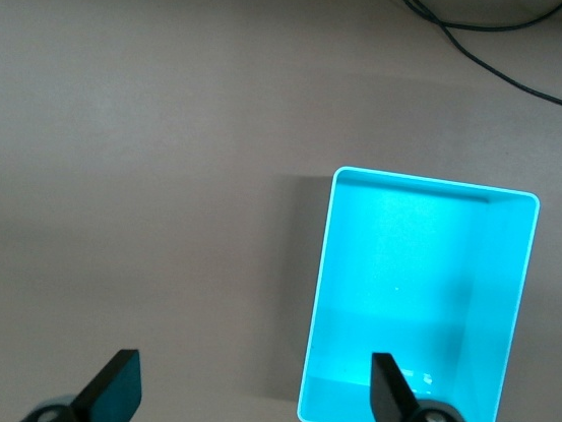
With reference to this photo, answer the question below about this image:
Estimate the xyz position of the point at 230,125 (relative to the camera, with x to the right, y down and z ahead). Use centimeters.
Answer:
(-7.0, -11.8, 54.6)

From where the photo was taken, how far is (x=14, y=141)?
1.840 feet

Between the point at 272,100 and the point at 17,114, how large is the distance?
36.2cm

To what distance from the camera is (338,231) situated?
54.7cm

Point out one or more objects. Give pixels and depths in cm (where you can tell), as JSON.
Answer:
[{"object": "cable", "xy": [488, 28]}, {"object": "empty bin", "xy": [415, 265], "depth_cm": 54.6}]

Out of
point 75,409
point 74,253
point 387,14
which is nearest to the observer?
point 75,409

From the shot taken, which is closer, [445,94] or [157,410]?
[445,94]

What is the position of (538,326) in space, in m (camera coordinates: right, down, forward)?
(0.364, 0.164, 0.546)

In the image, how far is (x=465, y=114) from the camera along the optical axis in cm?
53.0

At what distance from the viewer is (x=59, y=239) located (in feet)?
1.865

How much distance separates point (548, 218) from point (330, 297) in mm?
320

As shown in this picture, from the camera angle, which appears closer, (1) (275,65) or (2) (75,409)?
(2) (75,409)

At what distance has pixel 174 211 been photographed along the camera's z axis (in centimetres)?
55.8

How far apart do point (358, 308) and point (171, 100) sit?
39.2cm

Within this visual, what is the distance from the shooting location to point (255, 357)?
1.863 feet

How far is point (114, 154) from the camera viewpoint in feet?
1.824

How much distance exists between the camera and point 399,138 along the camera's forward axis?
53.6 centimetres

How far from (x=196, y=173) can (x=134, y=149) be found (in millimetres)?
94
